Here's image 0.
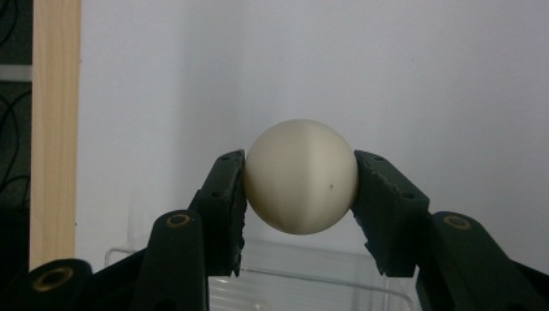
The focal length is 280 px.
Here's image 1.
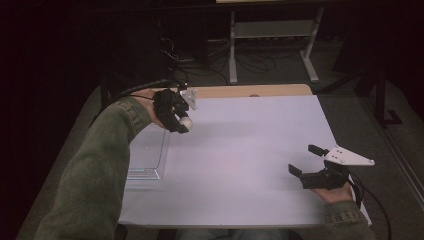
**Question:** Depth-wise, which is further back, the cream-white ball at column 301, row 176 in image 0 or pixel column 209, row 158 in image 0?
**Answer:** Pixel column 209, row 158 in image 0

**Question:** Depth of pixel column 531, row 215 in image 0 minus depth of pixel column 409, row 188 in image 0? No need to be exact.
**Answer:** About 7 inches

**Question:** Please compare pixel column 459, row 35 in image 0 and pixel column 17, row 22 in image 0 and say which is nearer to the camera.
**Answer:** Pixel column 459, row 35 in image 0

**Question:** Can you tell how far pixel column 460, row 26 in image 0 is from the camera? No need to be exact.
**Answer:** About 10 inches

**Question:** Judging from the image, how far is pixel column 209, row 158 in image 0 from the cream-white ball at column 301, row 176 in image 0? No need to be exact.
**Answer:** About 10 inches

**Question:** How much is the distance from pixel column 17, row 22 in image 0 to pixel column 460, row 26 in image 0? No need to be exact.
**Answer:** About 65 inches

